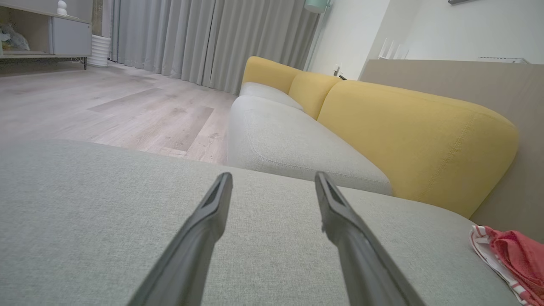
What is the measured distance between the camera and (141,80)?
8.129 feet

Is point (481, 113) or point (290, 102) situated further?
point (290, 102)

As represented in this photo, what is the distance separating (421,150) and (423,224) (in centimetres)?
42.0

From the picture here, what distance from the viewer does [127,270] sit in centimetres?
17.3

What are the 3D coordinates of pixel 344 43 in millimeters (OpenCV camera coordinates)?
(786, -1290, 2215)

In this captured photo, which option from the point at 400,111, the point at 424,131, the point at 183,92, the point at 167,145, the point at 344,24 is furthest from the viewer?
the point at 183,92

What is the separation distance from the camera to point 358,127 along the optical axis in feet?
3.645

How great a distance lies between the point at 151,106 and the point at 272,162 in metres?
1.593

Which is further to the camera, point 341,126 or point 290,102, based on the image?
point 290,102

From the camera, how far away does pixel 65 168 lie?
0.273 meters

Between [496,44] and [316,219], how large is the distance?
1.523 meters

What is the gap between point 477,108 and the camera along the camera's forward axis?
2.130ft

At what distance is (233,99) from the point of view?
120.12 inches

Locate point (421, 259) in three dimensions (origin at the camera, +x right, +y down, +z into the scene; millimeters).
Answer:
(220, 143, 295)

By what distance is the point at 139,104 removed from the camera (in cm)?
169.7

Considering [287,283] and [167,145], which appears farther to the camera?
[167,145]

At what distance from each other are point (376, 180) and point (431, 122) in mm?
285

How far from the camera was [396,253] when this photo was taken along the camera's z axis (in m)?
0.290

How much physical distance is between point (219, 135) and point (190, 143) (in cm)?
30.8

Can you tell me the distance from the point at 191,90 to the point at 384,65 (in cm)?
233.6

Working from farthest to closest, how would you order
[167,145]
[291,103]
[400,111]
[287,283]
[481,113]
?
1. [291,103]
2. [167,145]
3. [400,111]
4. [481,113]
5. [287,283]

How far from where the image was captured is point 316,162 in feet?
2.175

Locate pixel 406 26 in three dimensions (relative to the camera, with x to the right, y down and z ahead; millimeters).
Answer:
(1122, -1123, 1658)
